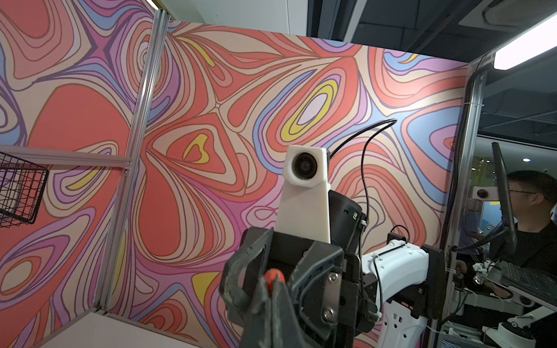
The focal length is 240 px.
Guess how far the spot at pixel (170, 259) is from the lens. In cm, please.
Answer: approximately 80 centimetres
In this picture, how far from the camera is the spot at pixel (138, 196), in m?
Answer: approximately 0.81 metres
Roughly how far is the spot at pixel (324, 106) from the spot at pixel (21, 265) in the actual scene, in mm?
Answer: approximately 865 millimetres
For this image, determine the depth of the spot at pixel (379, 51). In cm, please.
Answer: approximately 73 centimetres
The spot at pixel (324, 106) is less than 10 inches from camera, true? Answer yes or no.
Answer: no
